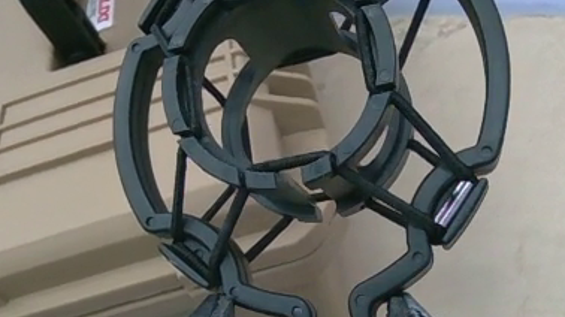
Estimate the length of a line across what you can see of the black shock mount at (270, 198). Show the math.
Real size ≈ 7.8 cm
Edges: (116, 152), (432, 248)
Size in the image = √((432 - 116)² + (248 - 152)²) = 330 px
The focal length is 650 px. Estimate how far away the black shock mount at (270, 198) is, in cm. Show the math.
Depth = focal length · real size / size in the image = 650 · 7.8 / 330 = 15.4 cm
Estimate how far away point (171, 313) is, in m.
0.323
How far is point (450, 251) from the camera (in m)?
0.482
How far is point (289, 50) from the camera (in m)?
0.166
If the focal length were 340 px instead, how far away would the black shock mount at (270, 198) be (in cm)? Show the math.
Depth = focal length · real size / size in the image = 340 · 7.8 / 330 = 8.0 cm
